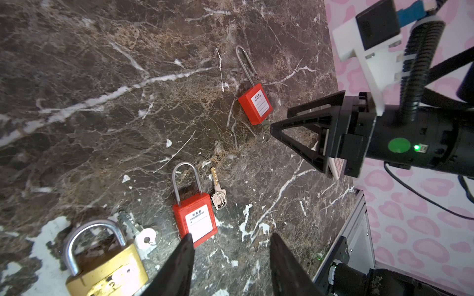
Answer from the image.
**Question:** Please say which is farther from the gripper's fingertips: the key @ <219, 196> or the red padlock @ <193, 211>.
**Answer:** the key

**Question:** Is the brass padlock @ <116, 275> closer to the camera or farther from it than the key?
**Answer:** closer

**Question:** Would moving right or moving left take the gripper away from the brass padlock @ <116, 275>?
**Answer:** right

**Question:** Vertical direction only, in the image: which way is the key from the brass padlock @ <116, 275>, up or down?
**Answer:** up

